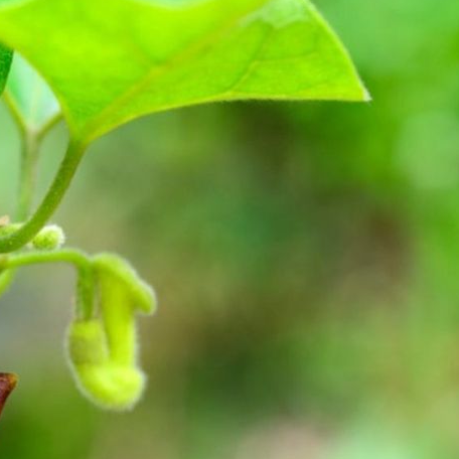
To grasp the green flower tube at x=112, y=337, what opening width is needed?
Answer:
0.5 inches
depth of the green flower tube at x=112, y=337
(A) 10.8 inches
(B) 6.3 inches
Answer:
A
